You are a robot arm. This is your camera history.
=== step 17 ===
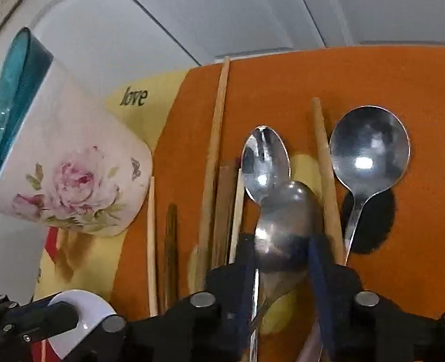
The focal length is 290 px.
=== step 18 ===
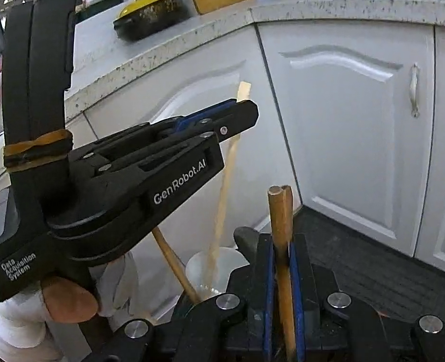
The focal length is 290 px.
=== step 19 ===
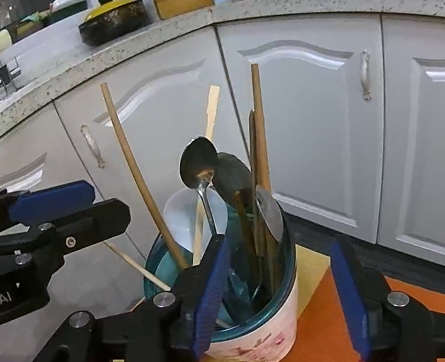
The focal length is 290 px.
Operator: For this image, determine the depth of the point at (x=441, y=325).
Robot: Somewhere near 6.0 centimetres.
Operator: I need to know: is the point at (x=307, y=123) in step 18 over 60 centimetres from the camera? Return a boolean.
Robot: True
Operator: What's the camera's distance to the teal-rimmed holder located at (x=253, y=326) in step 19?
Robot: Around 16.8 centimetres.
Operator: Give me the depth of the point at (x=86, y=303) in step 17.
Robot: It's 17.3 centimetres away.
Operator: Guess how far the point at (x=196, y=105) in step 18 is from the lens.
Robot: The camera is 66.9 centimetres from the point at (x=196, y=105) in step 18.
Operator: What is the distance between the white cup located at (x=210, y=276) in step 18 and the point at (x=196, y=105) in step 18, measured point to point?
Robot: That's roughly 51.3 centimetres.
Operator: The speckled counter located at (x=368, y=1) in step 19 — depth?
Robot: Close to 39.7 centimetres.
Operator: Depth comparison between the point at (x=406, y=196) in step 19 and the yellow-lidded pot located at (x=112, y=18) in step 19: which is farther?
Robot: I'd go with the yellow-lidded pot located at (x=112, y=18) in step 19.
